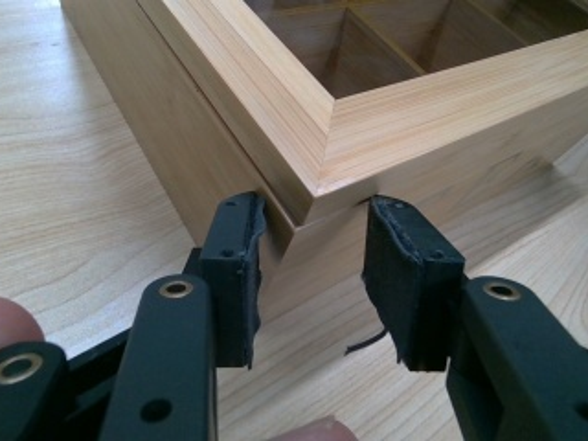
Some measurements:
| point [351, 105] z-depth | 4 in |
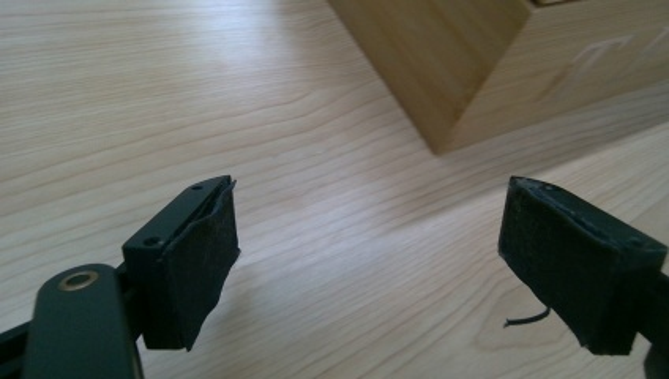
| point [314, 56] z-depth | 7 in |
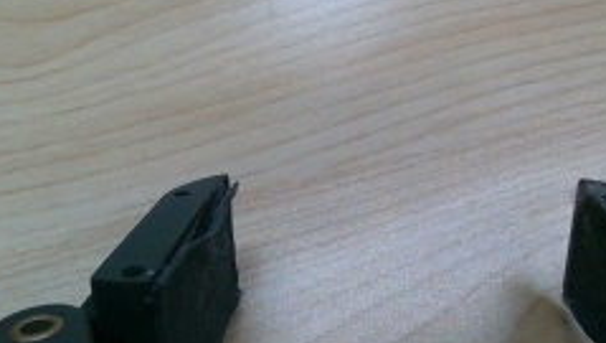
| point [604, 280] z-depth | 3 in |
